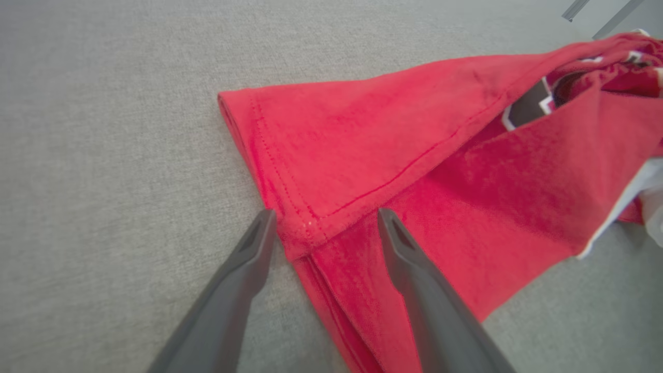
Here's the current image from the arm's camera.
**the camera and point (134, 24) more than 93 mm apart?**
yep

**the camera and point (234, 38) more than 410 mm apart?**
nope

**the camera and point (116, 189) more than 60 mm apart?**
yep

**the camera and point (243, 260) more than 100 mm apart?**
nope

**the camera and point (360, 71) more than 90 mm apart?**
yep

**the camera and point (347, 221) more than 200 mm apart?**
nope

